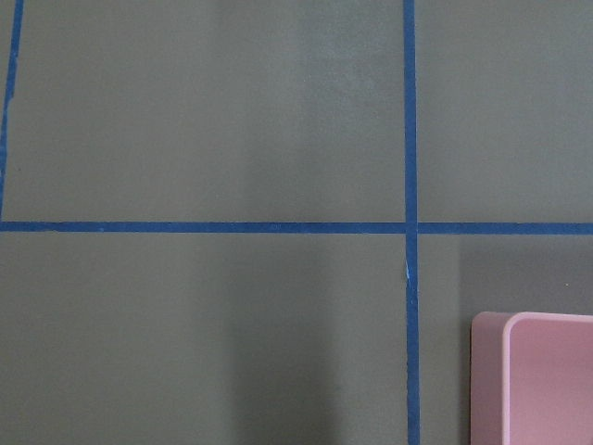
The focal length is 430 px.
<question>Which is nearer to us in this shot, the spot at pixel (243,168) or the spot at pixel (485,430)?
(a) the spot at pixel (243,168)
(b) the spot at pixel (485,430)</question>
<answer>(b)</answer>
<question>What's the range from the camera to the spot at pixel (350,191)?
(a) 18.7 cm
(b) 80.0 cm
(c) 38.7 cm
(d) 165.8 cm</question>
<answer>(c)</answer>
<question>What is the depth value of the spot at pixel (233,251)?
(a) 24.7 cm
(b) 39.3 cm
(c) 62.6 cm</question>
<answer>(b)</answer>
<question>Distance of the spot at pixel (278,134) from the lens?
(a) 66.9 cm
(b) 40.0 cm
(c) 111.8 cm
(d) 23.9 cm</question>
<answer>(b)</answer>
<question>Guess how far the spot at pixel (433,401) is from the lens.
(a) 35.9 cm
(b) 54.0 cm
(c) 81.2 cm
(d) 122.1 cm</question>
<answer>(a)</answer>
